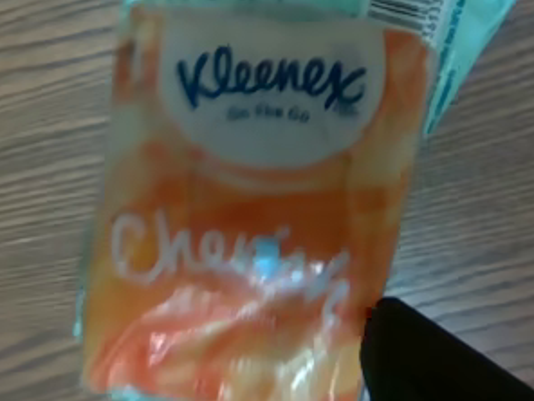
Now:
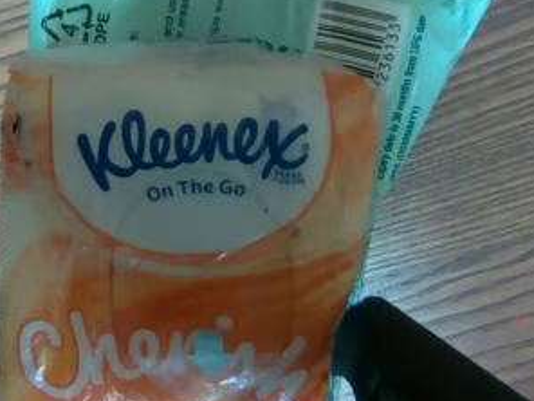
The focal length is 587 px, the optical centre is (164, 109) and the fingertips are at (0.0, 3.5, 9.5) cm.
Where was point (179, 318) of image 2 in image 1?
[245, 223]
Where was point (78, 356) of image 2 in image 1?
[158, 247]
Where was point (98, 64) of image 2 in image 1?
[198, 8]
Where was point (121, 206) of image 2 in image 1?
[207, 122]
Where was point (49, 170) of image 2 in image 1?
[153, 88]
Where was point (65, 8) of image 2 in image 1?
out of view
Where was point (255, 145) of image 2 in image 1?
[320, 81]
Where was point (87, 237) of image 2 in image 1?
[177, 145]
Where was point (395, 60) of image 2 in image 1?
[437, 30]
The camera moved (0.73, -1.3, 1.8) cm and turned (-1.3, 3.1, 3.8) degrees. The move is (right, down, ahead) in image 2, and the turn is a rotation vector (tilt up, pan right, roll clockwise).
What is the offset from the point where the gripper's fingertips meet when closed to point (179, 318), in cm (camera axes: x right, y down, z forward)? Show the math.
Same point in image 1: (245, 223)
Lens distortion: small
Without the rotation = (245, 223) rotated by (1.3, -3.1, -3.8) degrees = (219, 204)
Parallax in y = 204 - 318 = -114 px
Pixels from centre = 204 - 109 = 95 px
Depth = (focal length * move down - pixels from centre * move ahead) / parallax = (587 * (-1.3) - 95 * 1.8) / (-114) = (-763.1 - 171) / (-114) = -934.1 / (-114) = 8.2 cm
Right of the camera = (x - centre x) * depth / focal length = (179 - 164) * 8.2 / 587 = 0.2 cm
Down from the camera = (y - centre y) * depth / focal length = (318 - 109) * 8.2 / 587 = 2.9 cm
Offset = (right, down, depth) - fingertips = (0.2, 2.9, 8.2) - (0.0, 3.5, 9.5) = (0.2, -0.6, -1.3) cm
Between the fingers? maybe
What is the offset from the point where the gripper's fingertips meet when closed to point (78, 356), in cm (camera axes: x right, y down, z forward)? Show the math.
Same point in image 1: (158, 247)
Lens distortion: small
Without the rotation = (158, 247) rotated by (1.3, -3.1, -3.8) degrees = (135, 234)
Parallax in y = 234 - 356 = -122 px
Pixels from centre = 234 - 109 = 125 px
Depth = (focal length * move down - pixels from centre * move ahead) / parallax = (587 * (-1.3) - 125 * 1.8) / (-122) = (-763.1 - 225) / (-122) = -988.1 / (-122) = 8.1 cm
Right of the camera = (x - centre x) * depth / focal length = (78 - 164) * 8.1 / 587 = -1.2 cm
Down from the camera = (y - centre y) * depth / focal length = (356 - 109) * 8.1 / 587 = 3.4 cm
Offset = (right, down, depth) - fingertips = (-1.2, 3.4, 8.1) - (0.0, 3.5, 9.5) = (-1.2, -0.1, -1.4) cm
Between the fingers? yes
